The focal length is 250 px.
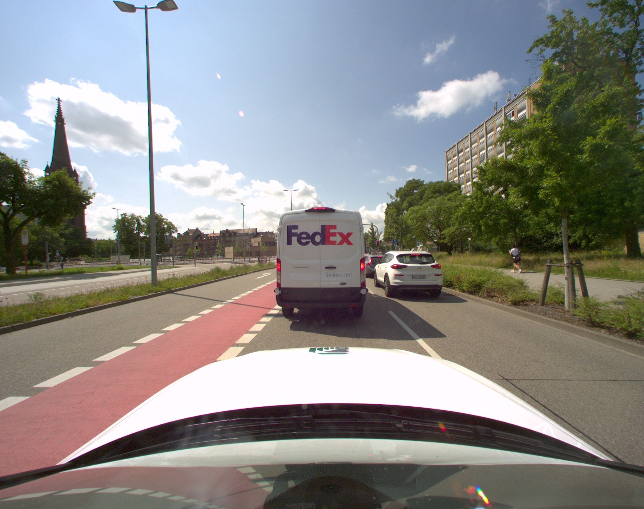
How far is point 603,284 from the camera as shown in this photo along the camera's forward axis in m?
8.59

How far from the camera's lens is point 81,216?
973 inches

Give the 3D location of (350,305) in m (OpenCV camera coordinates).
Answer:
(0.59, 1.06, 5.12)

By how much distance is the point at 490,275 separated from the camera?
8.50 metres

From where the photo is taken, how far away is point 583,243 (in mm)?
22549

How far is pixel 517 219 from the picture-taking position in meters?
18.6

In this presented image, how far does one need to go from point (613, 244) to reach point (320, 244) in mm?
30023

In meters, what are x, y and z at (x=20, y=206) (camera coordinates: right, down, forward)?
(-27.12, -4.29, 22.59)

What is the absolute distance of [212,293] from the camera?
1002 centimetres

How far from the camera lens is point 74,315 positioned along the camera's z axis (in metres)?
6.40

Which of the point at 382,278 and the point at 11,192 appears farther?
the point at 11,192

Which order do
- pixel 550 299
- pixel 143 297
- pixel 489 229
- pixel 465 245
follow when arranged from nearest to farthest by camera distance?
1. pixel 550 299
2. pixel 143 297
3. pixel 489 229
4. pixel 465 245

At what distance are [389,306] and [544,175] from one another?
192 inches

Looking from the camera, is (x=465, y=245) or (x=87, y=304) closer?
(x=87, y=304)

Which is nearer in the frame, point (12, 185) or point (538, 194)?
point (538, 194)

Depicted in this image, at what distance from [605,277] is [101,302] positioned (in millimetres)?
18415

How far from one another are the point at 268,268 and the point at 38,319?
1907cm

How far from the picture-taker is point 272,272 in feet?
66.7

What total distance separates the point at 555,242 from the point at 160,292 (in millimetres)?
33557

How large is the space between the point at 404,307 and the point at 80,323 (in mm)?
8026

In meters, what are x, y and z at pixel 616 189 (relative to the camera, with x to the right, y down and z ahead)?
(14.91, -3.23, 12.22)

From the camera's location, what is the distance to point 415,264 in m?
8.07

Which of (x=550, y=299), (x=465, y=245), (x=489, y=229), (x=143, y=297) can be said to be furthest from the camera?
(x=465, y=245)
